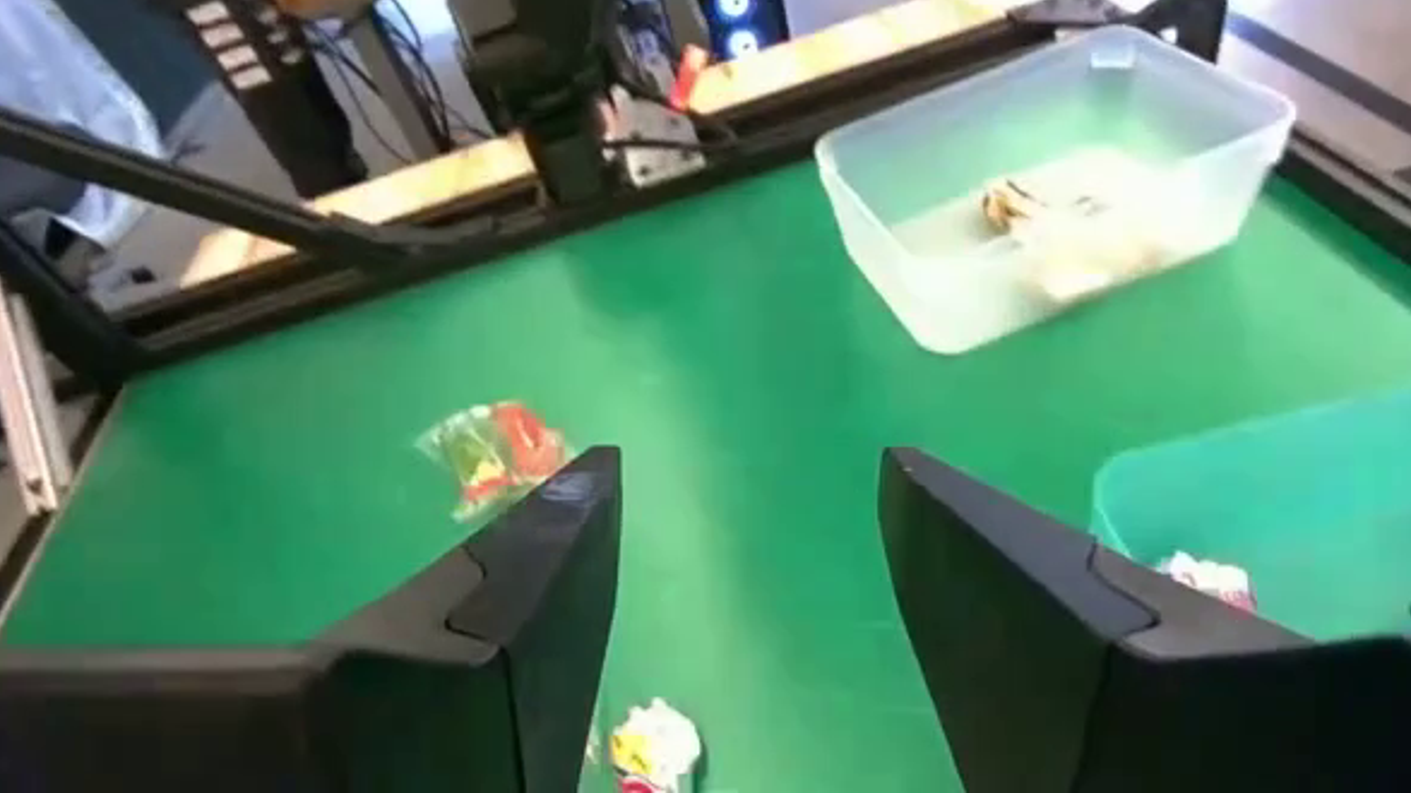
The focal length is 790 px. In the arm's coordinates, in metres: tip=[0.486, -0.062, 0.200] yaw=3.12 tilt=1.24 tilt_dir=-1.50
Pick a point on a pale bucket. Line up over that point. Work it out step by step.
Pale bucket: at (1049, 179)
Spot straight below the gripper: below the image
Offset right in the image ~ 0.148 m
Offset up in the image ~ 0.330 m
Image right, in the arm's axes = (cos(yaw), sin(yaw)) = (cos(3.12), sin(3.12)) = (-1.000, 0.022)
Image up, in the arm's axes = (-sin(yaw), cos(yaw)) = (-0.022, -1.000)
Move = offset right * image right + offset up * image up = 0.148 * (-1.000, 0.022) + 0.330 * (-0.022, -1.000) = (-0.155, -0.327) m
Target = tip + move = (0.486, -0.062) + (-0.155, -0.327) = (0.331, -0.389) m
Length of the move = sqrt((-0.155)**2 + (-0.327)**2) = 0.362 m
Lined up to begin with (within 0.02 m)? 0.362 >= 0.02, so no
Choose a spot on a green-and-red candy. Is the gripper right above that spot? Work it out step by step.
Green-and-red candy: at (489, 455)
Spot straight below the gripper: below the image
Offset right in the image ~ -0.162 m
Offset up in the image ~ 0.193 m
Image right, in the arm's axes = (cos(yaw), sin(yaw)) = (cos(3.12), sin(3.12)) = (-1.000, 0.022)
Image up, in the arm's axes = (-sin(yaw), cos(yaw)) = (-0.022, -1.000)
Move = offset right * image right + offset up * image up = -0.162 * (-1.000, 0.022) + 0.193 * (-0.022, -1.000) = (0.158, -0.197) m
Target = tip + move = (0.486, -0.062) + (0.158, -0.197) = (0.644, -0.259) m
Length of the move = sqrt(0.158**2 + (-0.197)**2) = 0.253 m
Lined up (within 0.02 m)? 0.253 >= 0.02, so no
